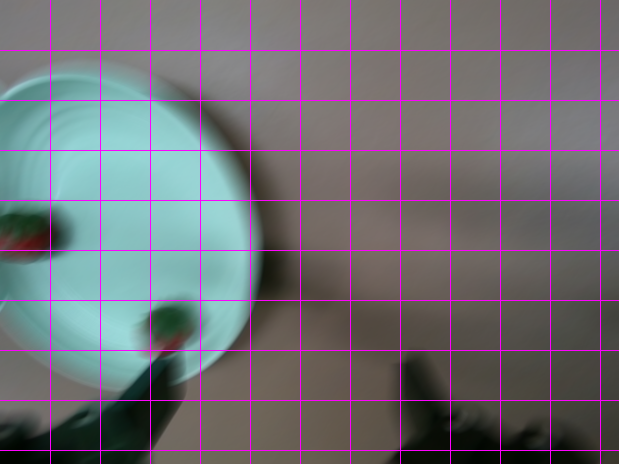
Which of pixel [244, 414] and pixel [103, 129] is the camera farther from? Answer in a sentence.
Pixel [244, 414] is farther.

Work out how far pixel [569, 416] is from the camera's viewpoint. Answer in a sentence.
Pixel [569, 416] sits about 22.5 centimetres away.

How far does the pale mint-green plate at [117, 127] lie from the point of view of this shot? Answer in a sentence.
That's 22.7 centimetres.

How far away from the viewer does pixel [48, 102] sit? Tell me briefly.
Approximately 22.1 centimetres.

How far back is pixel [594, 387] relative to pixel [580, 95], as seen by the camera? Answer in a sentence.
That's about 3.6 centimetres.

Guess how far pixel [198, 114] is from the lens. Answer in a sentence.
Pixel [198, 114] sits about 21.9 centimetres away.

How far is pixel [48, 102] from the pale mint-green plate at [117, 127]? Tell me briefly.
Just about 4.1 centimetres.

